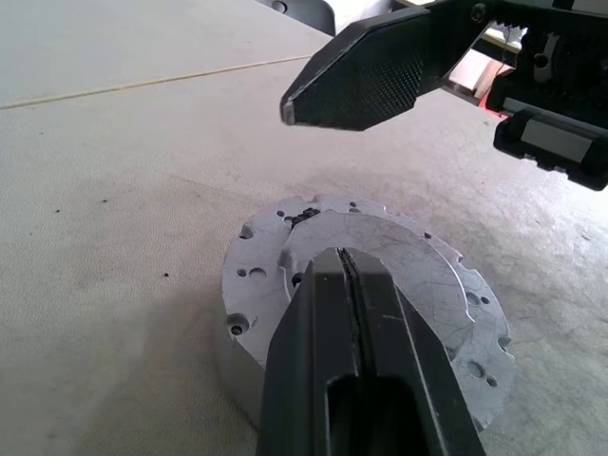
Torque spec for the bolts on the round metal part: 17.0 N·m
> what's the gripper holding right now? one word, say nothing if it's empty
Nothing
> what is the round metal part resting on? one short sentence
The round metal part is on a light, scuffed flat surface.
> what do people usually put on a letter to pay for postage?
A stamp
> What's the depth to the spot at (520, 216) (mm)? Reply in plain English.
I'd say 253 millimeters.
> Of the spot @ (418, 273) and the spot at (30, 47), which one is farther from the camera? Reply in plain English.
The spot at (30, 47) is the more distant one.
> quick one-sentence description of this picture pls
Black gripper fingers are open over a round, silver-grey metal part with holes in it, sitting on a light, scuffed surface.
> Let me know the depth of the spot @ (237, 356). Answer in mm. Reply in plain English.
It's roughly 92 millimeters from the lens.
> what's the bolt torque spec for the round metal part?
17.0 N·m
